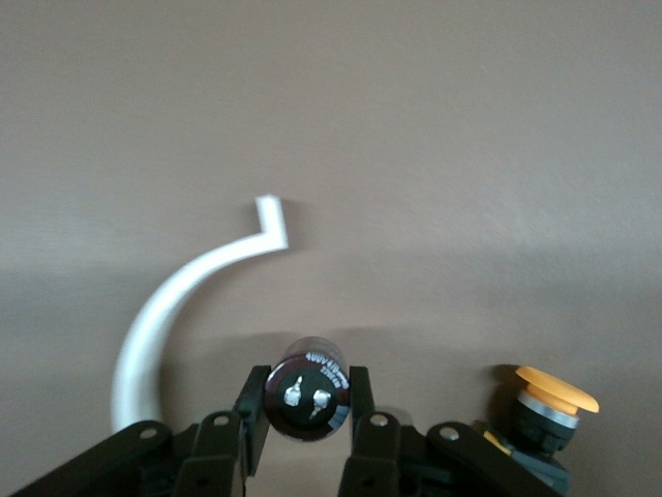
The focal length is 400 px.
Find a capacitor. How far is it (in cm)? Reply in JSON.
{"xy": [305, 386], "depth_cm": 13.6}
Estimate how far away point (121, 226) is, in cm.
20.3
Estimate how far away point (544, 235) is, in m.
0.22
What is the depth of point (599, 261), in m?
0.22
